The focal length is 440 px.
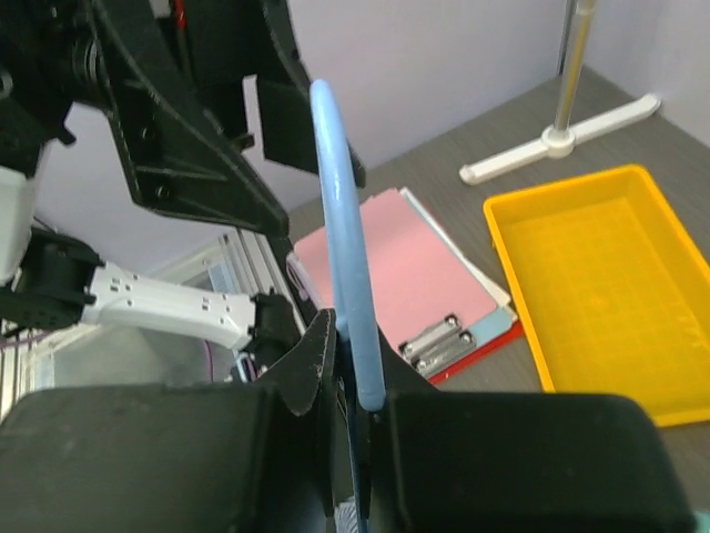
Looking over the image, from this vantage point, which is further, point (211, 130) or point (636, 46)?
point (636, 46)

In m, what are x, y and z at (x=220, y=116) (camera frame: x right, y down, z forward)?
(-0.078, -0.086, 0.247)

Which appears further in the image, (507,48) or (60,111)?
(507,48)

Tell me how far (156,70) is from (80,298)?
34.6 cm

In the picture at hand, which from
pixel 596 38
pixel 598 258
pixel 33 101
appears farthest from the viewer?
pixel 596 38

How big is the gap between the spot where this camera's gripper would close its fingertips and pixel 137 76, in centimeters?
13.6

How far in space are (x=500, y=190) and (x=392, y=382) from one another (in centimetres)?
75.5

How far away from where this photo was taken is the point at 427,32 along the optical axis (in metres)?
0.74

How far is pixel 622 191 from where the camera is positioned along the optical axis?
69.4cm

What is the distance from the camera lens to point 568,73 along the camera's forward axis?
0.67m

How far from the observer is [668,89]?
748 millimetres

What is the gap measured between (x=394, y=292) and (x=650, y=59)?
2.005 feet

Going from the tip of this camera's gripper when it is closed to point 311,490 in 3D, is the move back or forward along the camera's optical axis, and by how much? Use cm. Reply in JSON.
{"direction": "back", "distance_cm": 7.9}

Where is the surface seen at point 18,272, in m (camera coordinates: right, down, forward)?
(-0.317, 0.006, 0.403)

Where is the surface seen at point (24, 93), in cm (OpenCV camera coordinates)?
(-19.7, -10.2, 25.5)

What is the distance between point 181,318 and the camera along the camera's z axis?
0.52 m

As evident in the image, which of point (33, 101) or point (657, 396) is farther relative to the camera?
point (657, 396)

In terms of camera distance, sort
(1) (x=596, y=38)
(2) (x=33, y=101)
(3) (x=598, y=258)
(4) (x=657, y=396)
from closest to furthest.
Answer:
(2) (x=33, y=101), (4) (x=657, y=396), (3) (x=598, y=258), (1) (x=596, y=38)

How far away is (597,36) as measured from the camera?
83.9cm

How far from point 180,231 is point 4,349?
440 mm

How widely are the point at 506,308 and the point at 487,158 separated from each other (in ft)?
1.08

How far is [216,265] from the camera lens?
845mm

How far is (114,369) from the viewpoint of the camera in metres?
0.78

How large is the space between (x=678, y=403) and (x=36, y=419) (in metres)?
0.68

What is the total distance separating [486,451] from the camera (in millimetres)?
31

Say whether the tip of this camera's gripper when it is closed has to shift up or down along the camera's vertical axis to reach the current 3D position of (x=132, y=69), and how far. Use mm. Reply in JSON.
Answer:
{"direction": "up", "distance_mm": 100}

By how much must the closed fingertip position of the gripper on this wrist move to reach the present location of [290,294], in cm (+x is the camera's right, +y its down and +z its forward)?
(-11.5, 3.3, 62.4)
